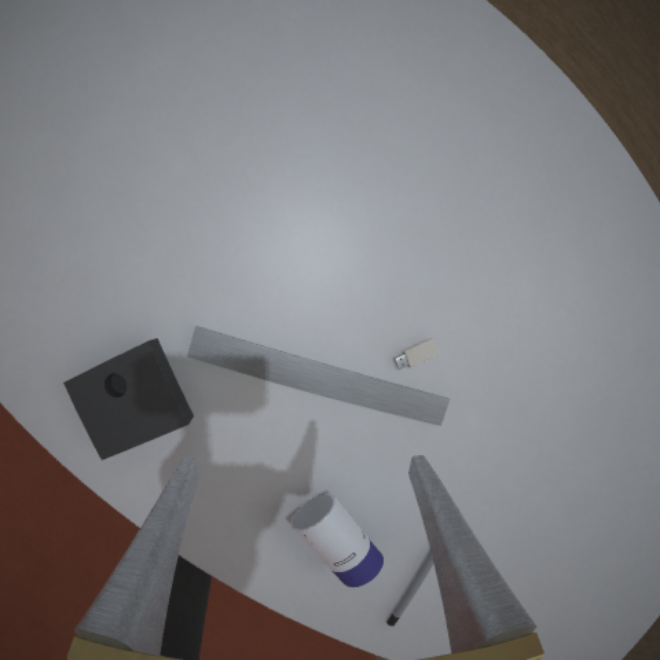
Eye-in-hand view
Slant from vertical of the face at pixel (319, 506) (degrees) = 0
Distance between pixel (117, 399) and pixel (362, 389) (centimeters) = 14.5
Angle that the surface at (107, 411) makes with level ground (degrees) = 0
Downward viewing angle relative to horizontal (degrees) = 80
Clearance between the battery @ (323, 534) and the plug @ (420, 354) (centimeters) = 8.8
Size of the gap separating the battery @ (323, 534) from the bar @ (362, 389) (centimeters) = 5.8
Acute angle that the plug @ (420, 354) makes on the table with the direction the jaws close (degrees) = 22
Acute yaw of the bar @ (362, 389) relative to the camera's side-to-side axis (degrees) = 17
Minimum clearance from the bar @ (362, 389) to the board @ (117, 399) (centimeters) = 1.3
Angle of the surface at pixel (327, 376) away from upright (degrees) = 90
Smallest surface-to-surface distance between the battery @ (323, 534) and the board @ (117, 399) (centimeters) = 8.8
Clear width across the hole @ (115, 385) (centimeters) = 1.4
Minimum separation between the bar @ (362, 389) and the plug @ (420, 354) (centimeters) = 0.9
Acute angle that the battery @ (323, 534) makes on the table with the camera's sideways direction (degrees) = 55
